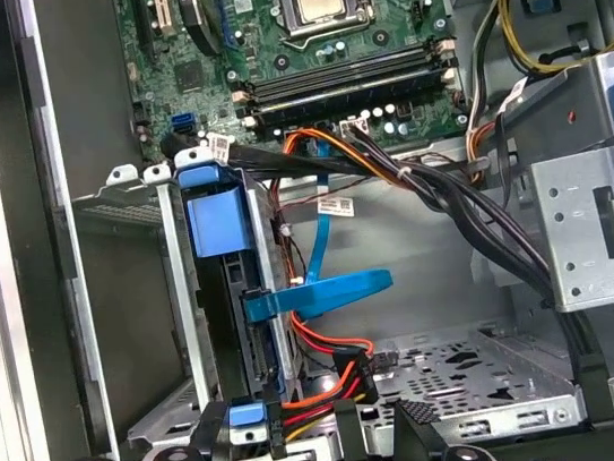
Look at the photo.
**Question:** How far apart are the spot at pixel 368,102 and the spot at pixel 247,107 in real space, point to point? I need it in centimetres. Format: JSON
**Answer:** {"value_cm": 8.8}

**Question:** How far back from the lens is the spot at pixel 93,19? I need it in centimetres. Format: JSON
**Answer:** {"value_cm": 30.8}

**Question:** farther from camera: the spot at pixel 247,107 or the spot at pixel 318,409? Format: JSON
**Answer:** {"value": "spot at pixel 247,107"}

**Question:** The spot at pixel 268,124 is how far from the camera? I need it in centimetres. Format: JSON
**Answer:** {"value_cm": 33.1}

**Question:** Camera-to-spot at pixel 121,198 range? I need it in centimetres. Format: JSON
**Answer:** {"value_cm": 22.1}

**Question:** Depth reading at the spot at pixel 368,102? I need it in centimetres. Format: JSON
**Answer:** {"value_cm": 32.9}

